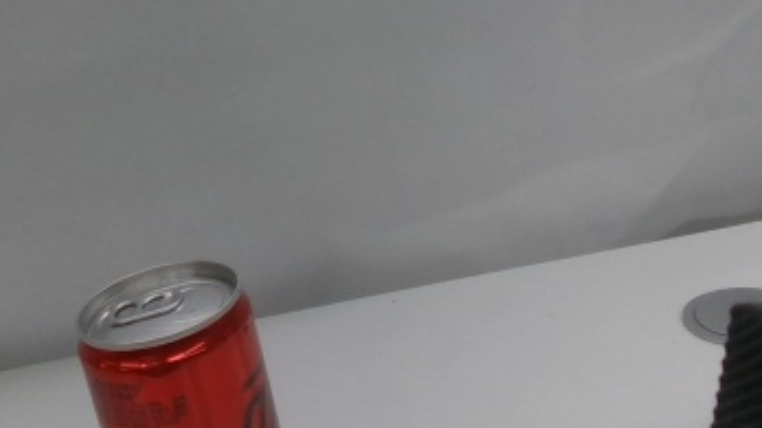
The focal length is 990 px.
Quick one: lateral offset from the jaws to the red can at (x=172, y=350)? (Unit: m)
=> 0.037 meters left to line up with the red can at (x=172, y=350).
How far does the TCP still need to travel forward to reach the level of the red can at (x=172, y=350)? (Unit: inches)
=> 6.0 inches forward.
